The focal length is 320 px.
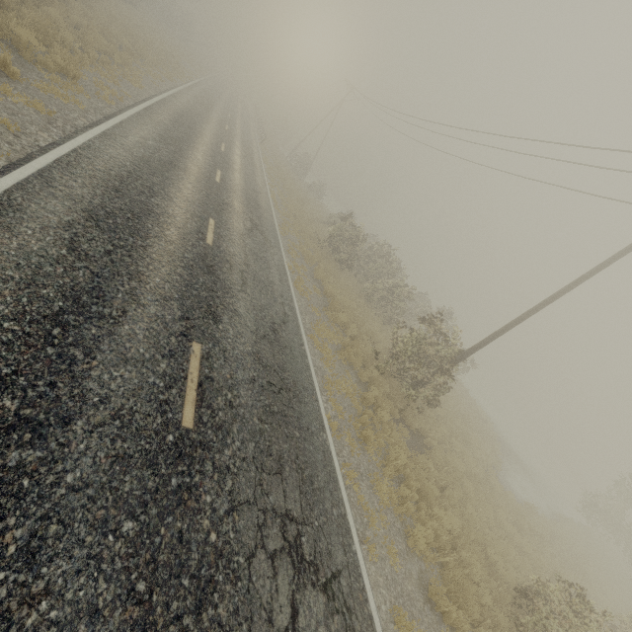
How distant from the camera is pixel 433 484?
1027cm

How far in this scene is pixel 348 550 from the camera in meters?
5.48

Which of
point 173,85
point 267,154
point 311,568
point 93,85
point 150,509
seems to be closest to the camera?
point 150,509

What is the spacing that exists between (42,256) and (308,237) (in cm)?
1658

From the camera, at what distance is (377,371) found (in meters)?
12.3

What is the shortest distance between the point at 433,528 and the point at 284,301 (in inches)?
299

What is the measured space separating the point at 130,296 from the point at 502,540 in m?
13.4

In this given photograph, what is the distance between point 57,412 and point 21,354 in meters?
0.84

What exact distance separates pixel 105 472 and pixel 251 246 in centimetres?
900

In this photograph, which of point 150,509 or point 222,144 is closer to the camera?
point 150,509

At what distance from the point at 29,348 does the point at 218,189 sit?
1066 cm

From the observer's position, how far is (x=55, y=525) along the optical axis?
2.92 metres

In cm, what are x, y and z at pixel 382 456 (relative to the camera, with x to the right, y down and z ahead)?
(190, 401, 900)

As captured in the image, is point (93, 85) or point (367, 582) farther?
point (93, 85)

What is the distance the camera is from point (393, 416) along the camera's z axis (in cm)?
1202

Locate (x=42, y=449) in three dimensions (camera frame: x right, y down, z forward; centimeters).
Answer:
(-278, 136, 322)

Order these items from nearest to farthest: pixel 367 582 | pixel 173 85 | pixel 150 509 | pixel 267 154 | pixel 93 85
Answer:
pixel 150 509, pixel 367 582, pixel 93 85, pixel 173 85, pixel 267 154

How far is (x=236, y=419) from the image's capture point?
5418 millimetres

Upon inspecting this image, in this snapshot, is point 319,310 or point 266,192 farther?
point 266,192

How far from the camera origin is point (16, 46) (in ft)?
28.7

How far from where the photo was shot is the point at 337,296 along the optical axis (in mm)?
15914

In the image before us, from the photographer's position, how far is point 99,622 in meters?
2.72

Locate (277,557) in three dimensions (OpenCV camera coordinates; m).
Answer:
(-0.52, 3.32, 4.34)
